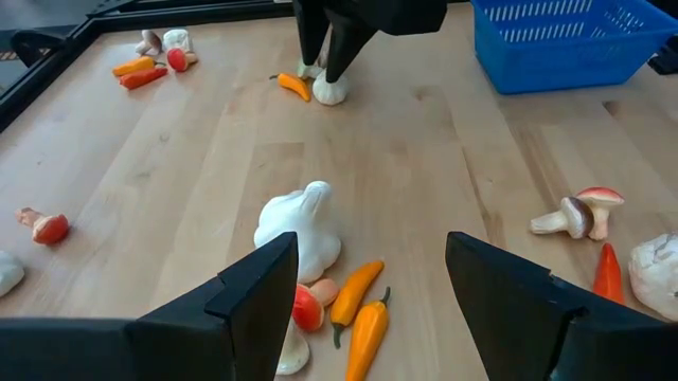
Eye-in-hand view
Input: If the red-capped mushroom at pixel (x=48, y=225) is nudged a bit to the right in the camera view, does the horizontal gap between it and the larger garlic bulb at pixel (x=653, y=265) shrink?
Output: yes
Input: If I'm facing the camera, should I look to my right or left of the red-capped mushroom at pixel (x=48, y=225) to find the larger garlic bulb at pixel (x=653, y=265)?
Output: left
